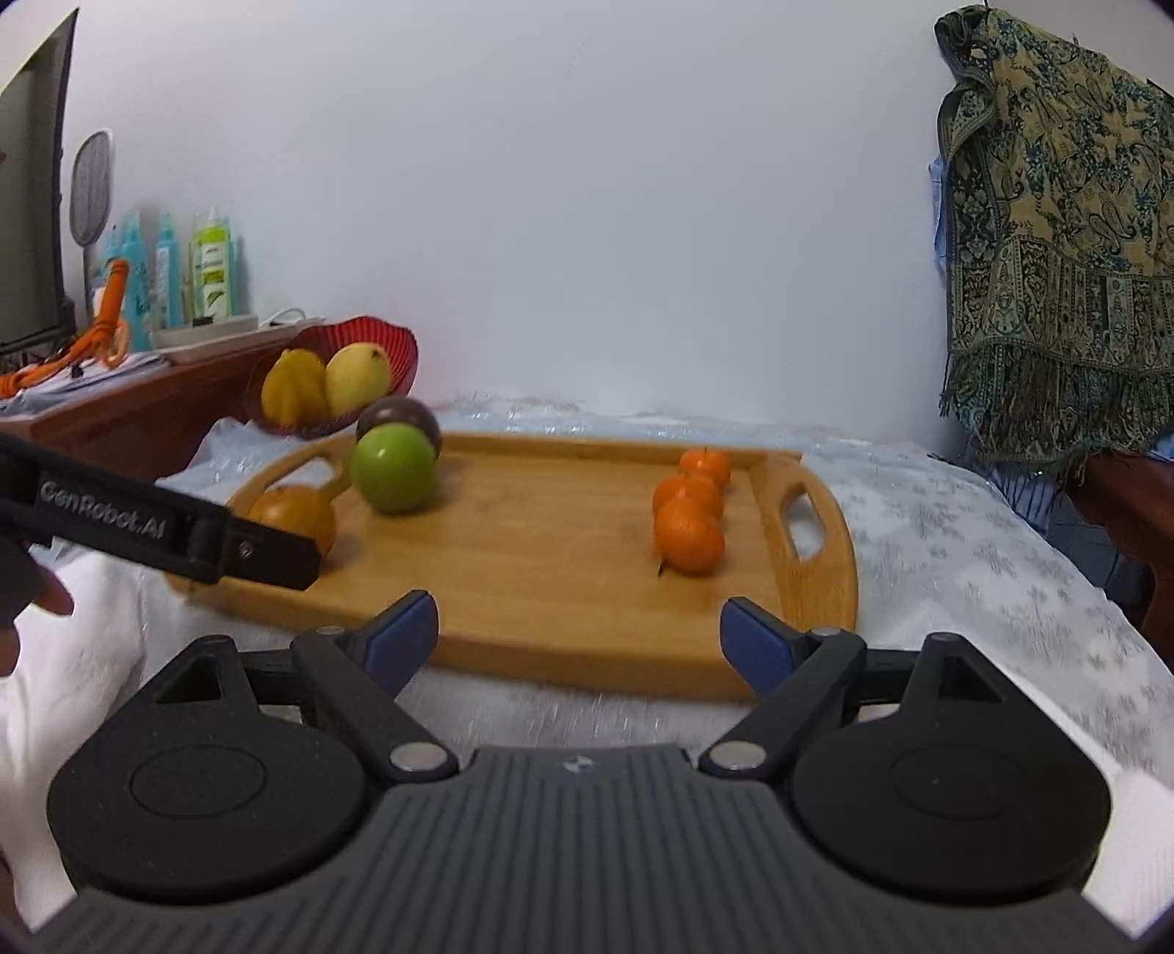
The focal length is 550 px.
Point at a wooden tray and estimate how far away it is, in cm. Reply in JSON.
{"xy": [532, 544], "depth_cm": 31.9}
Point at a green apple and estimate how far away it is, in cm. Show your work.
Pixel: (393, 461)
Endpoints: (385, 424), (400, 512)
Size in the image = √((400 − 385)² + (512 − 424)²) = 89 px
True size ≈ 5.9 cm
Distance = focal length × true size ÷ size in the image = 550 × 5.9 ÷ 89 = 36.5 cm
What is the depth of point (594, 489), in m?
0.40
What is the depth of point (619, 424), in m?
0.61
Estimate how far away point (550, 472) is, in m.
0.42
